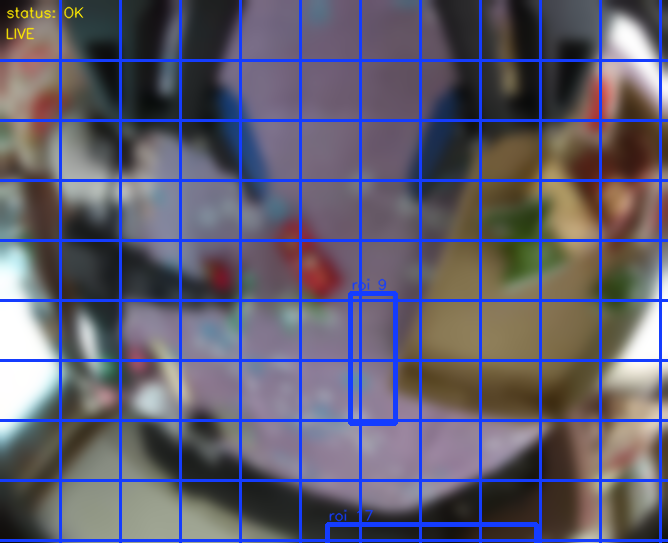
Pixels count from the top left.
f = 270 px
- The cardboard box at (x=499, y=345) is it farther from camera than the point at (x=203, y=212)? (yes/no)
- No
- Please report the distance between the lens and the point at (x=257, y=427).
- 38.7 centimetres
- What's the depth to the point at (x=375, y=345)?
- 23.8 centimetres
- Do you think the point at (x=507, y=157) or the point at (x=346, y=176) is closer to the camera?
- The point at (x=507, y=157)
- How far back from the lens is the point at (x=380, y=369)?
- 24.8 centimetres
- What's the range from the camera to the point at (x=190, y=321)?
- 31.3 centimetres
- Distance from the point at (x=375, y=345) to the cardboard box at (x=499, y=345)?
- 11.6 centimetres
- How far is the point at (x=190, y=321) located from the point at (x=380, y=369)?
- 24.9 centimetres
